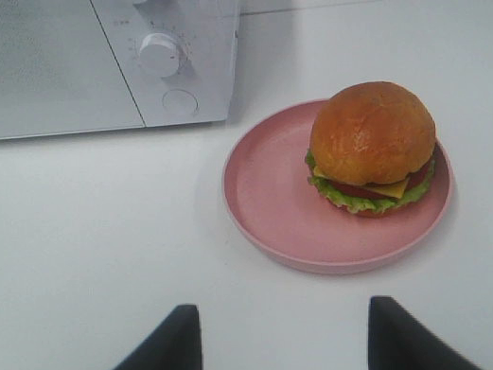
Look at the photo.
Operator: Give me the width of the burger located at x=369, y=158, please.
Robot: 4.4 inches
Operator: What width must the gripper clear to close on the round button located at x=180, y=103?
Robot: 1.4 inches
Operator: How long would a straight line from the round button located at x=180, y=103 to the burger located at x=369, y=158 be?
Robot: 9.0 inches
